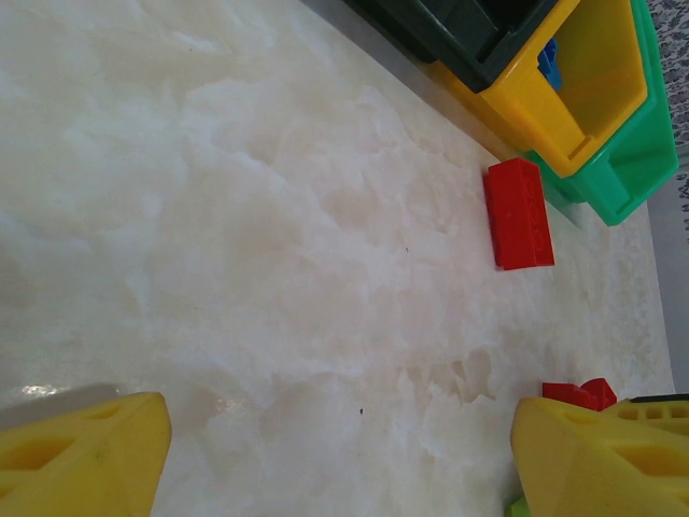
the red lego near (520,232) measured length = 2.5 inches
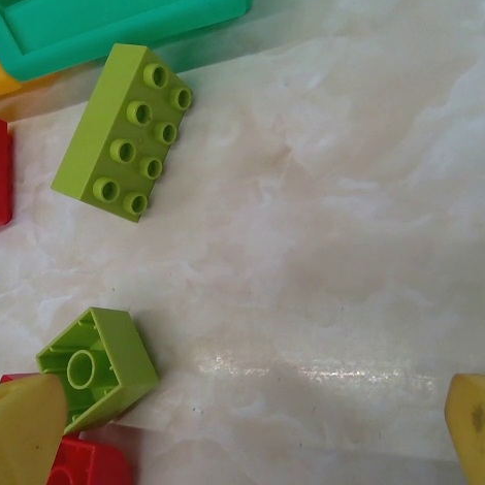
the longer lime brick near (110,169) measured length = 2.4 inches
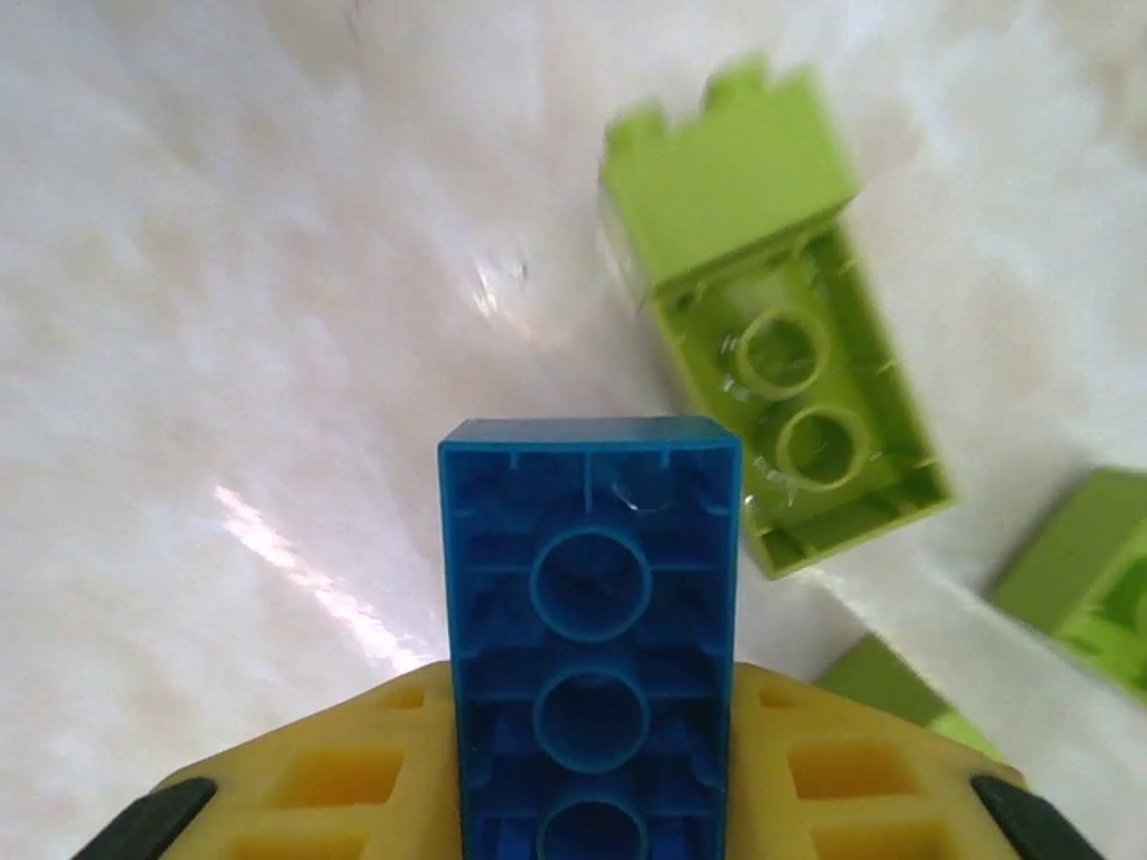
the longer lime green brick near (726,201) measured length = 2.6 inches
